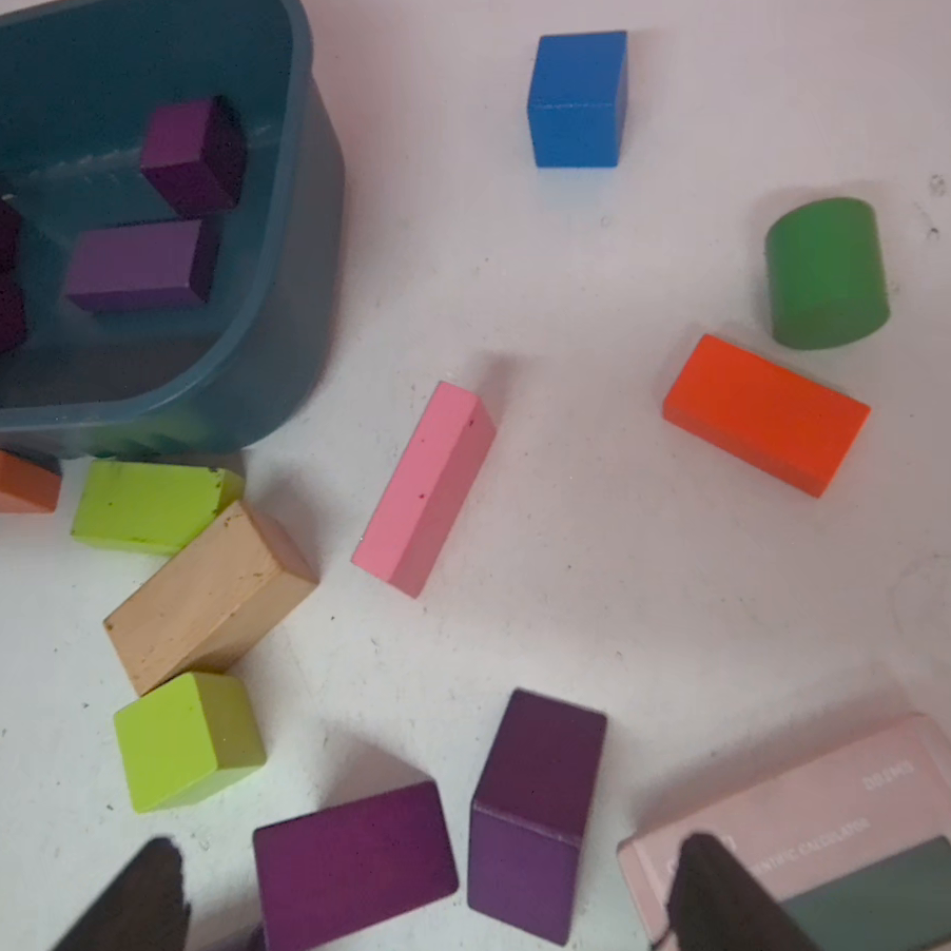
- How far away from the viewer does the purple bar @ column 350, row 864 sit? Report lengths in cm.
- 19.5 centimetres
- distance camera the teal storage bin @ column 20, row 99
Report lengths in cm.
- 31.2 centimetres
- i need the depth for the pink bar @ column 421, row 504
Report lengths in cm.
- 21.5 centimetres
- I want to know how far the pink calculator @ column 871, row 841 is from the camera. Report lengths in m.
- 0.170 metres
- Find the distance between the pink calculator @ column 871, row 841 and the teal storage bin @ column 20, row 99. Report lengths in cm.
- 39.7 centimetres
